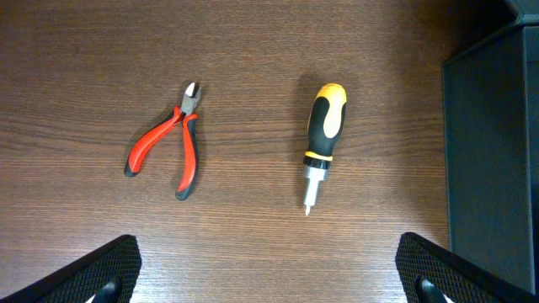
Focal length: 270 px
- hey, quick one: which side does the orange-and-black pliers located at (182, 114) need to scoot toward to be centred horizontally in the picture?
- right
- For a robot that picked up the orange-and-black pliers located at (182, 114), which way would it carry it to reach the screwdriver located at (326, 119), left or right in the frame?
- right
